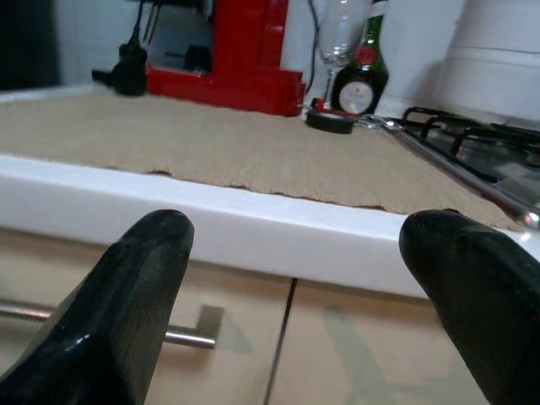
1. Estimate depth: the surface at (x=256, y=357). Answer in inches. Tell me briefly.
About 9.5in from the camera.
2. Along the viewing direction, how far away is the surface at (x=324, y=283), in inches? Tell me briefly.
It's about 8.4in away.
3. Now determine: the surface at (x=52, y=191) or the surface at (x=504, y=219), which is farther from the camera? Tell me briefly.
The surface at (x=504, y=219), by depth.
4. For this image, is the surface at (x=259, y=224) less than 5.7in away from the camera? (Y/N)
N
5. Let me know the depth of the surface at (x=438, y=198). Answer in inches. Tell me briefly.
Approximately 9.5in.
